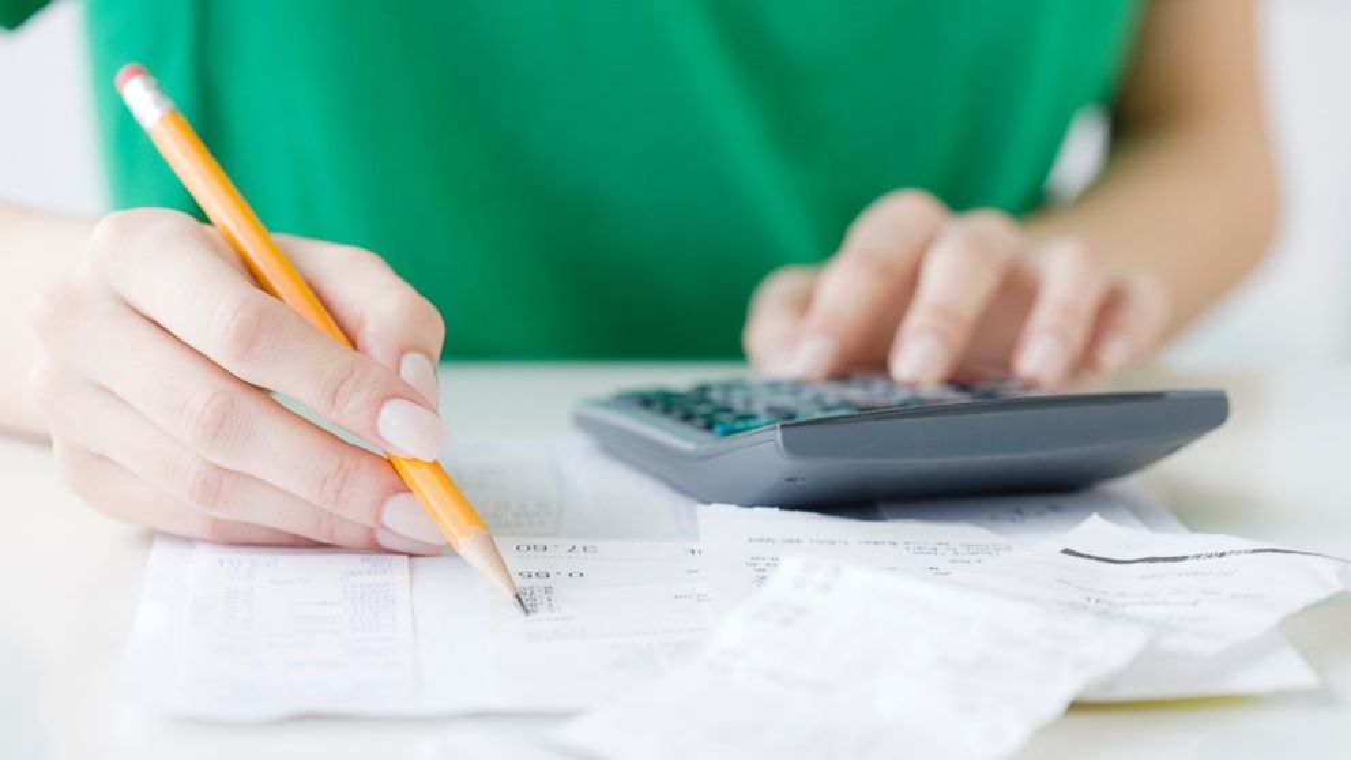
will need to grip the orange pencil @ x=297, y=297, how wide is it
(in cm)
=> Maybe 0.7 cm.
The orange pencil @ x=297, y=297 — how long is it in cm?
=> Best guess, 16.7 cm.
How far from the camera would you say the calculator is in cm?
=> The depth is 50.7 cm.
